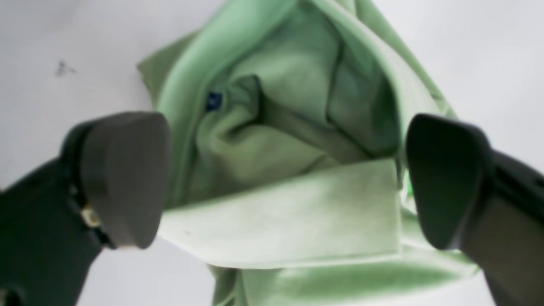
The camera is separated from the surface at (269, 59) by 8.0 inches.
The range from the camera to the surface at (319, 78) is 7.7 inches.
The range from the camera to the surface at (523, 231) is 2.3 inches.
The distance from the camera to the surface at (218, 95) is 8.3 inches.
